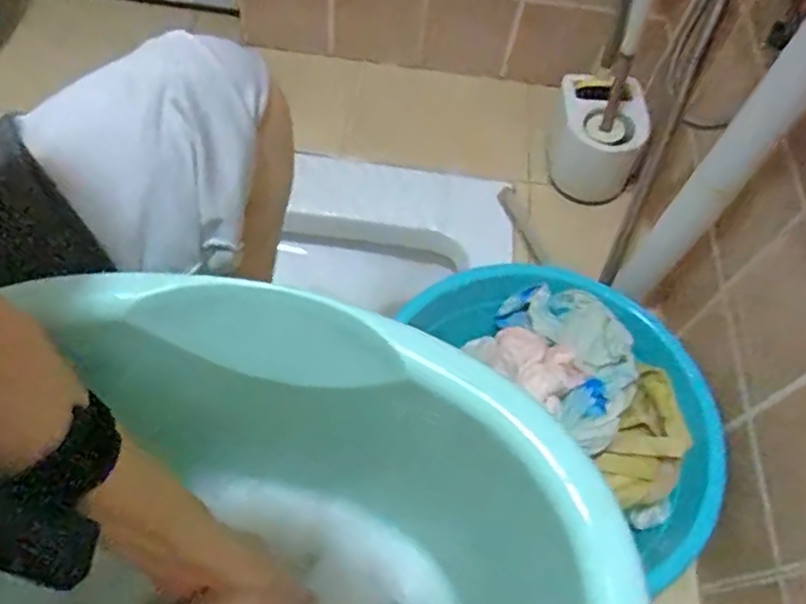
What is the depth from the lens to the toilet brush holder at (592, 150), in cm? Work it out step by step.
Opposite edges: (595, 75), (595, 204)
Real span across the line of sight ≈ 19.7 cm
Span in the image = 204 - 75 = 129 px
Focal length ≈ 630 px
Depth = focal length · real span / span in the image = 630 · 19.7 / 129 = 96.2 cm
